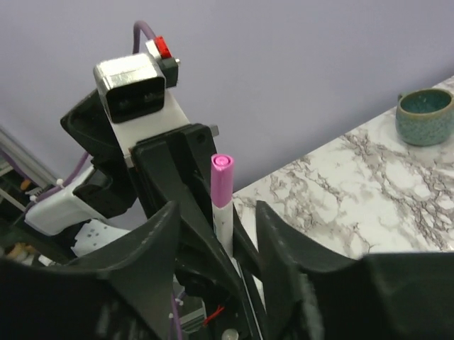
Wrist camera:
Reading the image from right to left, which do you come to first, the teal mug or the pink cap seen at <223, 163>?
the teal mug
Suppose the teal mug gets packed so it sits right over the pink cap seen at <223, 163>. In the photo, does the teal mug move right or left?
left
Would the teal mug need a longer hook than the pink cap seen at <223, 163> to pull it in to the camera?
yes
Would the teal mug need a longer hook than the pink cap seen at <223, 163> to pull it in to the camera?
yes
